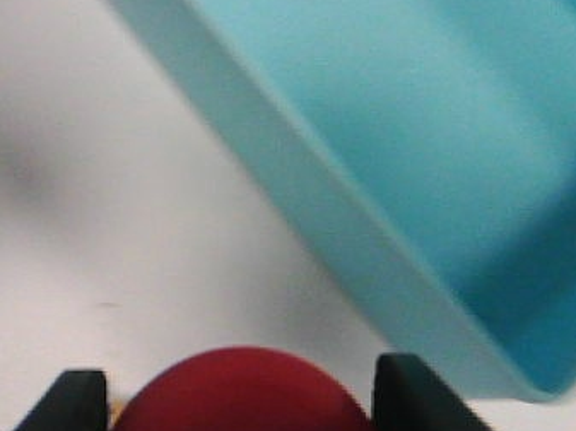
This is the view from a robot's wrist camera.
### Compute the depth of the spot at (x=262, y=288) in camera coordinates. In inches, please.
16.6 in.

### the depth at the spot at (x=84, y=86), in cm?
43.3 cm.

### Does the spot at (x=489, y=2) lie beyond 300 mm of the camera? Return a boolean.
True

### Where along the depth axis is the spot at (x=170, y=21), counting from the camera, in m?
0.379 m.

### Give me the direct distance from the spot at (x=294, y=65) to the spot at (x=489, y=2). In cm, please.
12.7 cm.

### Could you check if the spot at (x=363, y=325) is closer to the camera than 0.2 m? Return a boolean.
False

